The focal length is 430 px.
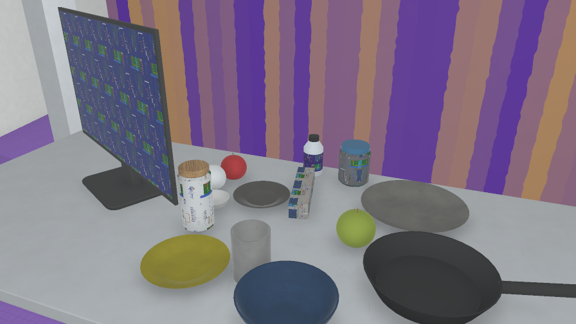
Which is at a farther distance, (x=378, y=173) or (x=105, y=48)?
(x=378, y=173)

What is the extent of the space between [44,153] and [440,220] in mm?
1186

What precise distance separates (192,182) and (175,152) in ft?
1.632

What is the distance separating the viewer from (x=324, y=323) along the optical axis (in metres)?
0.652

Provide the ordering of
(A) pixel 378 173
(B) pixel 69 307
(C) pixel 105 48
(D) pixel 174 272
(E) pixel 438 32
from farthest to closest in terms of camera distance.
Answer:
(A) pixel 378 173 > (E) pixel 438 32 > (C) pixel 105 48 > (D) pixel 174 272 > (B) pixel 69 307

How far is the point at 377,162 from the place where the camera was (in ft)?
4.754

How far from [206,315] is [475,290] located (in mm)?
484

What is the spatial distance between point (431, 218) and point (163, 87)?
2.176 ft

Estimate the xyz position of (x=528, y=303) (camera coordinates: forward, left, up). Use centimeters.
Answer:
(76.3, -42.4, -25.1)

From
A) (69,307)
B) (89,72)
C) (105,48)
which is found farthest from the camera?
(89,72)

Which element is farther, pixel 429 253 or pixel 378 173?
pixel 378 173

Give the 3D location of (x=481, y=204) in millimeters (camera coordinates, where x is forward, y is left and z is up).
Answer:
(1080, -485, -107)

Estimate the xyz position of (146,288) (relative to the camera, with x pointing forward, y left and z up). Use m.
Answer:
(0.793, 0.261, -0.232)

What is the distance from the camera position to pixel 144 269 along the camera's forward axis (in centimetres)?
81.7

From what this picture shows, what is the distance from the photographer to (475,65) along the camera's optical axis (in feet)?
4.028

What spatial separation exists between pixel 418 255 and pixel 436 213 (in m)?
0.189

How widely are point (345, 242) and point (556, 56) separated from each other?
2.591ft

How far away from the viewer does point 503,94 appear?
48.48 inches

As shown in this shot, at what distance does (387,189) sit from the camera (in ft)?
3.680

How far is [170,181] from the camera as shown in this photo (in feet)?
2.987

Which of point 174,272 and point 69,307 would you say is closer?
point 69,307

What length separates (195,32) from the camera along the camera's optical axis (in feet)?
4.926

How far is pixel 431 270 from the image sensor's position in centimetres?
83.9
